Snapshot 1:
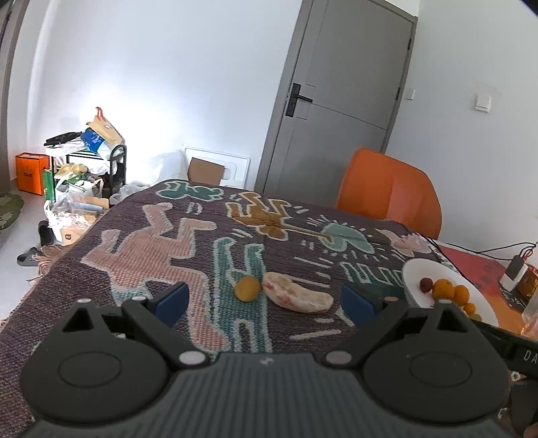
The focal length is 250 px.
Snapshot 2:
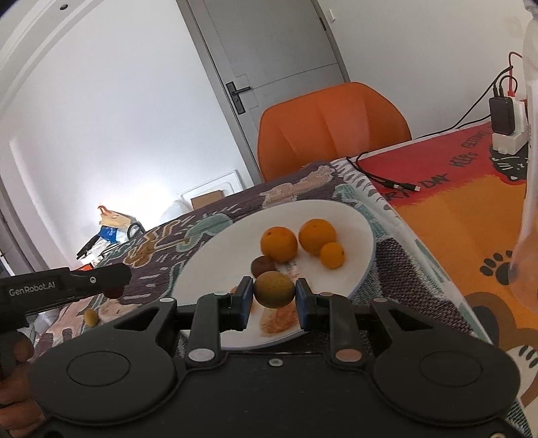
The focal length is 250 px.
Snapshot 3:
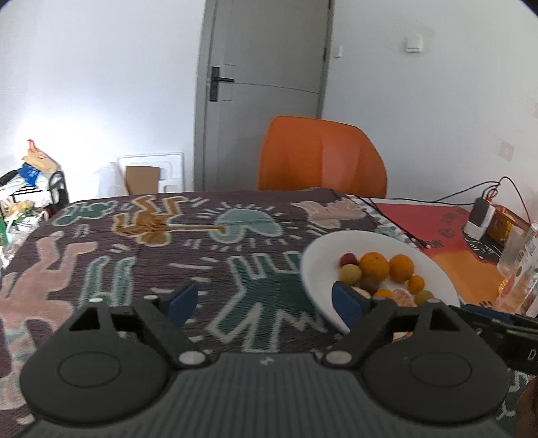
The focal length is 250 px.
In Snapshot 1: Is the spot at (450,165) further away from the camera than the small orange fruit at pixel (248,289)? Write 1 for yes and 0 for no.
1

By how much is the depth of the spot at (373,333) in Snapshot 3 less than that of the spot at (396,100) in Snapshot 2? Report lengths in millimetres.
975 mm

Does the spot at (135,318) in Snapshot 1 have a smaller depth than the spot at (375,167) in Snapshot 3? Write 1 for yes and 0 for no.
1

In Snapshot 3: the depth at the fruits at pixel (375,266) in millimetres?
~287 mm

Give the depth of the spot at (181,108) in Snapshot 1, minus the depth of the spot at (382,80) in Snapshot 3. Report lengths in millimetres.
472 mm

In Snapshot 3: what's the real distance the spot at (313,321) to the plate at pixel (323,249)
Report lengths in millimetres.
~101 mm

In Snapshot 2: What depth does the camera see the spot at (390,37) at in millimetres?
~783 mm

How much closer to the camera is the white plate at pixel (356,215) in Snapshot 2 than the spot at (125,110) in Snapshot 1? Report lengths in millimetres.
1234 mm

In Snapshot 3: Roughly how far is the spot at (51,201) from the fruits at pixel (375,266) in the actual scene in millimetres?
~1854 mm

